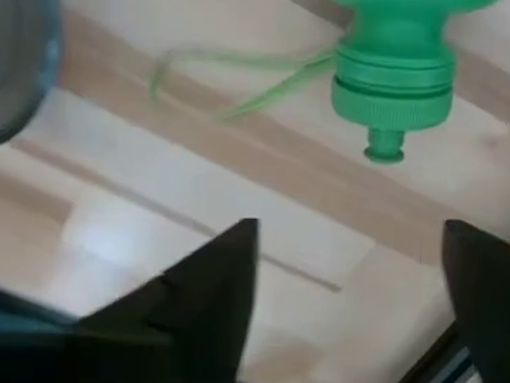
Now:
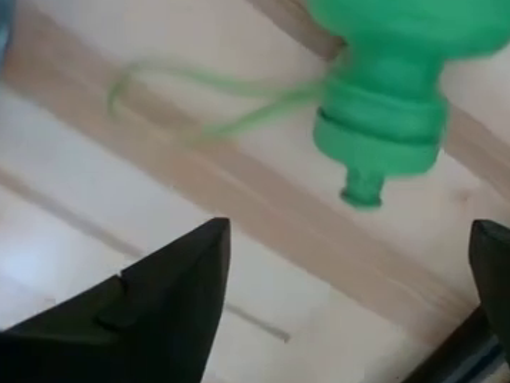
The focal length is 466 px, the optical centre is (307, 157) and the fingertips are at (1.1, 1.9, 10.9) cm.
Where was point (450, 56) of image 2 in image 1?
[451, 11]
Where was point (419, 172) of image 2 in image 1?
[435, 124]
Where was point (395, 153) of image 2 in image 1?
[409, 110]
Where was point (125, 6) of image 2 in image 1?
[152, 2]
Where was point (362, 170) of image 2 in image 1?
[382, 129]
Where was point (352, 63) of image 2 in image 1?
[359, 30]
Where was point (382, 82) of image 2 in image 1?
[390, 43]
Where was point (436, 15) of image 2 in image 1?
out of view
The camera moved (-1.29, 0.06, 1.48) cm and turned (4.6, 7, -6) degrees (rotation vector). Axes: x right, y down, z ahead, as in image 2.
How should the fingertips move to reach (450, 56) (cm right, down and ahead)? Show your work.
Same point in image 1: (451, 11)
Lens distortion: small
Without the rotation = (451, 11) rotated by (-4.6, -7, 6) degrees = (400, 67)
Disparity in x = 400 - 450 = -50 px
Pixels from centre = 400 - 307 = 93 px
Depth = (focal length * move right - pixels from centre * move ahead) / disparity = (466 * (-1.29) - 93 * 1.48) / (-50) = (-601.14 - 137.64) / (-50) = -738.78 / (-50) = 14.8 cm
Right of the camera = (x - centre x) * depth / focal length = (450 - 307) * 14.8 / 466 = 4.5 cm
Down from the camera = (y - centre y) * depth / focal length = (56 - 157) * 14.8 / 466 = -3.2 cm
From the fingertips = (right, down, depth) - fingertips = (4.5, -3.2, 14.8) - (1.1, 1.9, 10.9) = (3.4, -5.1, 3.9) cm
If I closed now, would that point be between the fingertips? no
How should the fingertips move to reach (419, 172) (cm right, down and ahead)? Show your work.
Same point in image 1: (435, 124)
Lens distortion: small
Without the rotation = (435, 124) rotated by (-4.6, -7, 6) degrees = (376, 172)
Disparity in x = 376 - 419 = -43 px
Pixels from centre = 376 - 307 = 69 px
Depth = (focal length * move right - pixels from centre * move ahead) / disparity = (466 * (-1.29) - 69 * 1.48) / (-43) = (-601.14 - 102.12) / (-43) = -703.26 / (-43) = 16.4 cm
Right of the camera = (x - centre x) * depth / focal length = (419 - 307) * 16.4 / 466 = 3.9 cm
Down from the camera = (y - centre y) * depth / focal length = (172 - 157) * 16.4 / 466 = 0.5 cm
From the fingertips = (right, down, depth) - fingertips = (3.9, 0.5, 16.4) - (1.1, 1.9, 10.9) = (2.8, -1.4, 5.5) cm
If I closed now, would that point be between the fingertips? no
